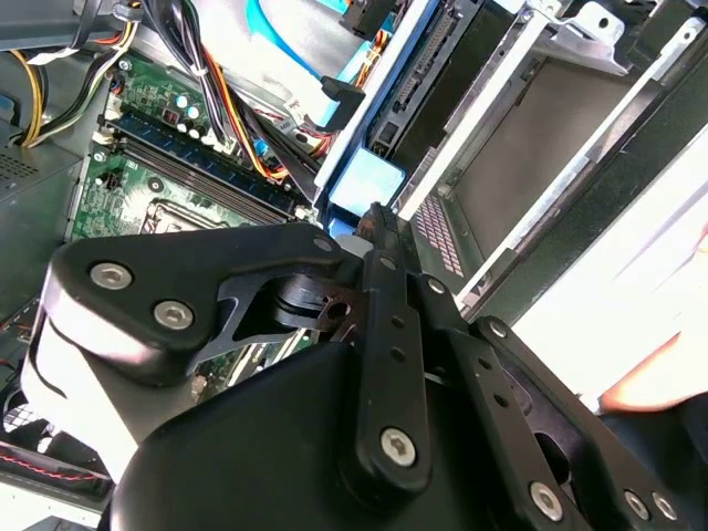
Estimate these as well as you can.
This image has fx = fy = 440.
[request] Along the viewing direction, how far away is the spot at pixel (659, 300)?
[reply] 39.1 centimeters
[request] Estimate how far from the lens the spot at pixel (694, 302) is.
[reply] 38.3 centimeters
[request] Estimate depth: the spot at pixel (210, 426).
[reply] 6.1 centimeters
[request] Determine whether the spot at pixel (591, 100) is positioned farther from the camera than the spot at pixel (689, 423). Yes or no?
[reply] no
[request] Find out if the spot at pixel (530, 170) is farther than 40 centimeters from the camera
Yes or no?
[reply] no
